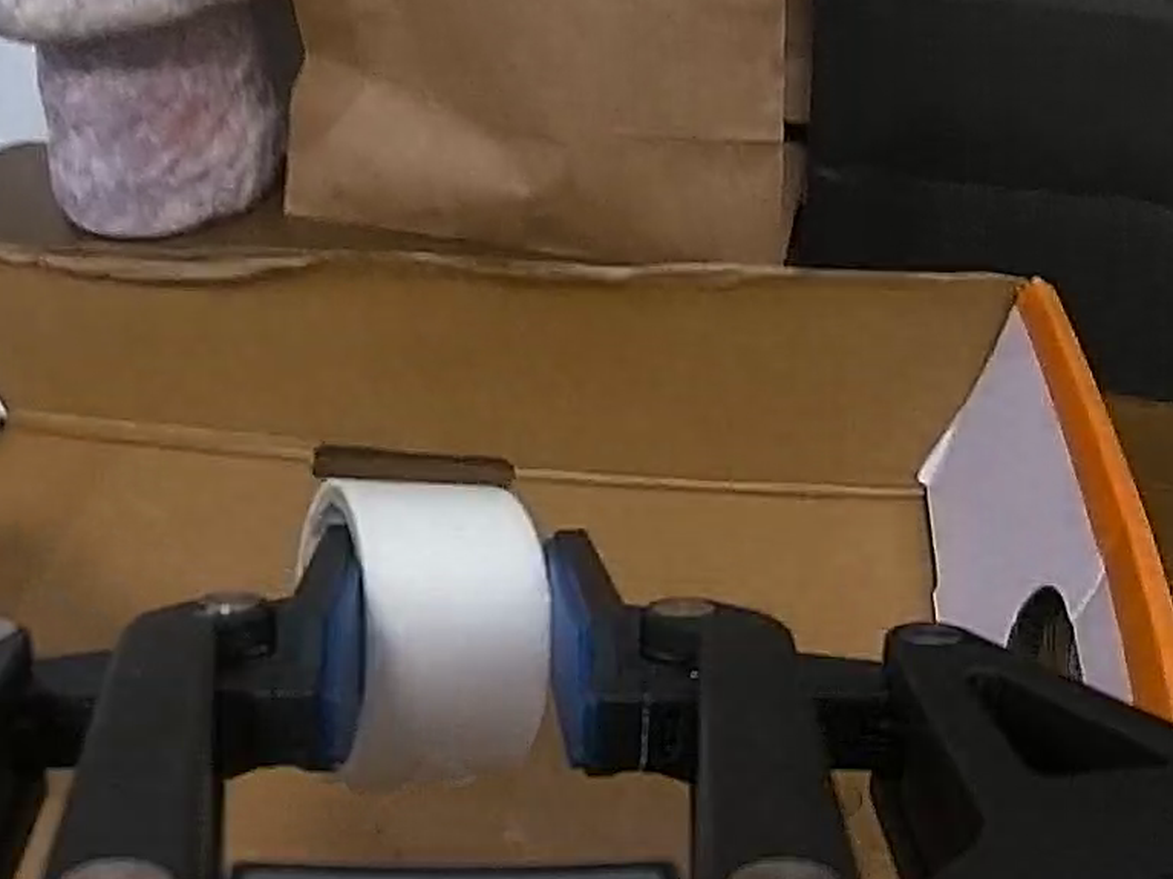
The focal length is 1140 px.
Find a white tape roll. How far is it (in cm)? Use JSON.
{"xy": [449, 559], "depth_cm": 12.0}
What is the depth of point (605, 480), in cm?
31.7
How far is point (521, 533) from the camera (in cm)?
12.5
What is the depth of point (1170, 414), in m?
0.31
